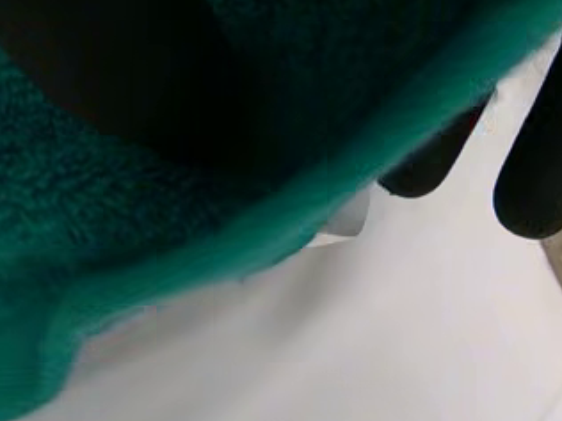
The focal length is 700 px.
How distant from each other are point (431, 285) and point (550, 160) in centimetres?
12.7

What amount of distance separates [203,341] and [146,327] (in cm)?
1.7

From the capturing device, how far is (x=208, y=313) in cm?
19.7

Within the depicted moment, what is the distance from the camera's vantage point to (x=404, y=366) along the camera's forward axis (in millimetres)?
232

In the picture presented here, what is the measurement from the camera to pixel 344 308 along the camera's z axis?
0.224 m

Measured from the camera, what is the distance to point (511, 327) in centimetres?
26.6

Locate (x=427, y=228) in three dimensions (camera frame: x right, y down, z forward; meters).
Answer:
(0.053, 0.006, 0.252)

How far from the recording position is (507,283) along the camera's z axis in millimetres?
270

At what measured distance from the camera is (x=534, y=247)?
0.284 metres

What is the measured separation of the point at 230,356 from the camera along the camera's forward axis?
198 mm

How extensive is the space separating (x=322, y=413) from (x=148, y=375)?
0.187 ft

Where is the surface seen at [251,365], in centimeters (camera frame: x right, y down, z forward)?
(-0.8, 4.4, 20.1)

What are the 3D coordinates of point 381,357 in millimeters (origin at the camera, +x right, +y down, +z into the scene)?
(33, 48, 228)

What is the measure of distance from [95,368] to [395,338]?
10.1 cm

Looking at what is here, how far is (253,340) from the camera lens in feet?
0.666

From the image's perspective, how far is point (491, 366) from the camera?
0.838ft
